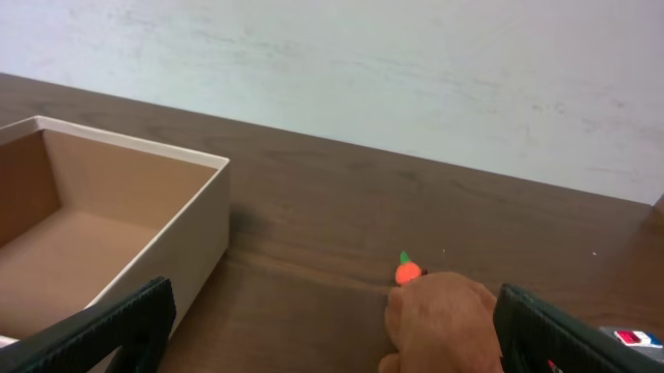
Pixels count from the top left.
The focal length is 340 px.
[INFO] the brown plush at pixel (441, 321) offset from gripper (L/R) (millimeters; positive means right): 73
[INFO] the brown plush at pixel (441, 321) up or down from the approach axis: down
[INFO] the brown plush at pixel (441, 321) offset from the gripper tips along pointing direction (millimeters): 91
